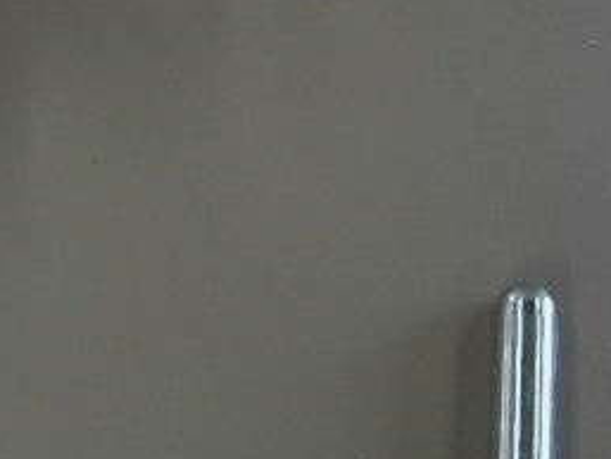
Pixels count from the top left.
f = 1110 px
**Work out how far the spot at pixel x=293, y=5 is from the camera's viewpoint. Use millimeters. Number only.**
459

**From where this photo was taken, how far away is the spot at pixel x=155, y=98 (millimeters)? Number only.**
452

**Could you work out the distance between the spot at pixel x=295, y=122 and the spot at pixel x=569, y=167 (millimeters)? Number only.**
114

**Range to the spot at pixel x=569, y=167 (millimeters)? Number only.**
458

